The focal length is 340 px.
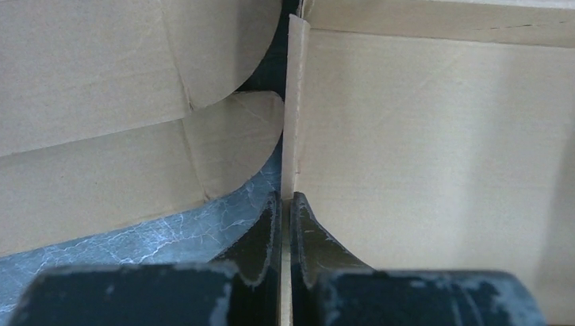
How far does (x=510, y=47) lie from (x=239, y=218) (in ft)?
0.61

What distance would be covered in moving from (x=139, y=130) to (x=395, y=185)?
5.91 inches

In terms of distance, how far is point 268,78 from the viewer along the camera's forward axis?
17.9 centimetres

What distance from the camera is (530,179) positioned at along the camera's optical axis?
0.22m

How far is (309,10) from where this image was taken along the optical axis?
0.15 meters

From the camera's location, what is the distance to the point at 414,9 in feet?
0.46

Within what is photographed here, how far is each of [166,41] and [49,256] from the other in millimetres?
129

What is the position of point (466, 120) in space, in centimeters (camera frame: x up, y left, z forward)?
(2.6, -10.9, 20.5)

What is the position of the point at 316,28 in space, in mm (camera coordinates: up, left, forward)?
(70, -15, 178)

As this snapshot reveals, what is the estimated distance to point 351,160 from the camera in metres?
0.20

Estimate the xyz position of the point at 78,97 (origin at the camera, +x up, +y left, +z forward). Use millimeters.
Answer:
(29, 92, 150)

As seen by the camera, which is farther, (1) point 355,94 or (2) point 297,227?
(1) point 355,94

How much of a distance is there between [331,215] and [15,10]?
183mm

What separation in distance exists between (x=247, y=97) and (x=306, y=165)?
0.177 ft

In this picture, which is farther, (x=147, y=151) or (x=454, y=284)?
(x=147, y=151)

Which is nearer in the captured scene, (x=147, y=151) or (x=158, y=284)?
(x=158, y=284)

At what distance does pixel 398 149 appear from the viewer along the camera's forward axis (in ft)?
0.68

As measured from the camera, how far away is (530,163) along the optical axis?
0.710 feet

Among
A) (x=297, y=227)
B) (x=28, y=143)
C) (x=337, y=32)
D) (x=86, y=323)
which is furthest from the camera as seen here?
(x=337, y=32)

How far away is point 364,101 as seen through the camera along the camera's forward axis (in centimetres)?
19.5

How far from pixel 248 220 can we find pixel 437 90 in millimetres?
134

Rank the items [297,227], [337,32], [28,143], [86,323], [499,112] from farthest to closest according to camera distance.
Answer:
[499,112]
[337,32]
[28,143]
[297,227]
[86,323]

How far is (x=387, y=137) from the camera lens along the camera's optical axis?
204 millimetres
